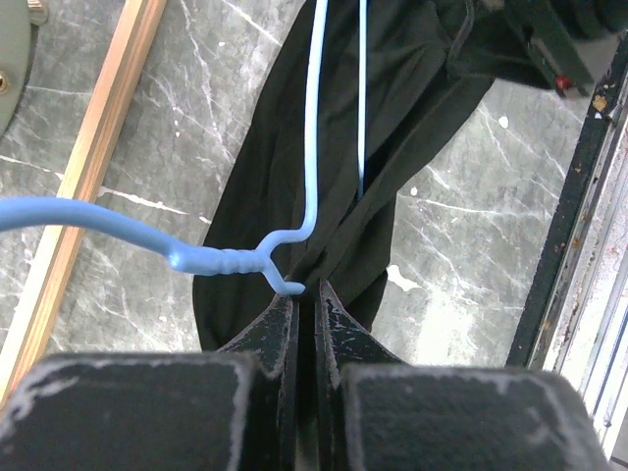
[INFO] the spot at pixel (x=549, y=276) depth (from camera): 366 millimeters.
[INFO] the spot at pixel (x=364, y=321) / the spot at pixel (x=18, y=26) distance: 387 millimeters.
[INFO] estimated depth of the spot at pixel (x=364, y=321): 355 millimeters.
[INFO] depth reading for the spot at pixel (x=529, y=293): 364 millimeters.
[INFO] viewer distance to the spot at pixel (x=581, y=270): 364 millimeters.
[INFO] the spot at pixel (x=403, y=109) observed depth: 317 millimeters.
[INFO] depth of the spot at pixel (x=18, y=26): 315 millimeters.
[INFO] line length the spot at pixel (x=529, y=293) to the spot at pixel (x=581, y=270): 56 millimeters.
